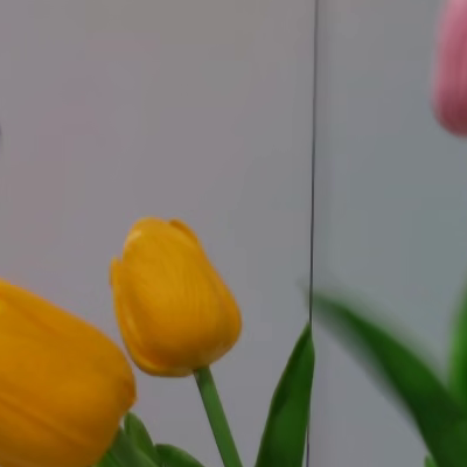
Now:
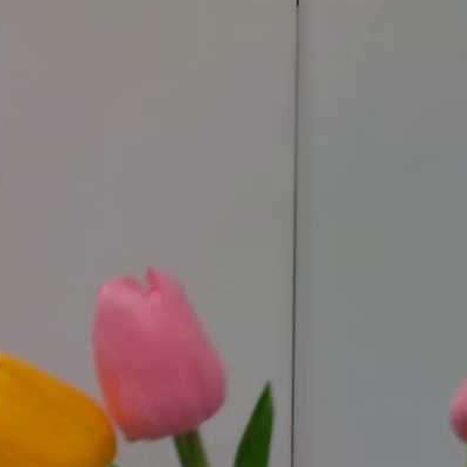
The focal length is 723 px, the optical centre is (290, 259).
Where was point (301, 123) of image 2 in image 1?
[323, 65]
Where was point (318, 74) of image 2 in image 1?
[341, 12]
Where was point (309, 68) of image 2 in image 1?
[332, 6]
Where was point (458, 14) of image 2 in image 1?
out of view
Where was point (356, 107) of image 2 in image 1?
[382, 48]
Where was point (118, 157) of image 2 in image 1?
[130, 98]
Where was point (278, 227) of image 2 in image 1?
[297, 175]
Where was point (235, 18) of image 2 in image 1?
out of view
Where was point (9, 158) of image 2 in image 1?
[17, 97]
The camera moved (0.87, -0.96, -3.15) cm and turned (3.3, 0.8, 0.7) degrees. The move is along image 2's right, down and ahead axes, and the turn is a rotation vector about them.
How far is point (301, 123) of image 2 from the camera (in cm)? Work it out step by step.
Match in image 1: (323, 65)
Lens distortion: small
Corrected for the turn = (323, 65) rotated by (-3.3, -0.8, -0.7) degrees = (310, 109)
Disparity in y = 109 - 123 = -14 px
Pixels from centre = 109 - 259 = -150 px
Depth = (focal length * move down - pixels from centre * move ahead) / disparity = (723 * (-0.96) - (-150) * (-3.15)) / (-14) = (-694.08 - 472.5) / (-14) = -1166.58 / (-14) = 83.3 cm
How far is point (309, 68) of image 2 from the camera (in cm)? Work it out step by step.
Match in image 1: (332, 6)
Lens distortion: small
Corrected for the turn = (332, 6) rotated by (-3.3, -0.8, -0.7) degrees = (318, 52)
Disparity in y = 52 - 68 = -16 px
Pixels from centre = 52 - 259 = -207 px
Depth = (focal length * move down - pixels from centre * move ahead) / disparity = (723 * (-0.96) - (-207) * (-3.15)) / (-16) = (-694.08 - 652.05) / (-16) = -1346.13 / (-16) = 84.1 cm
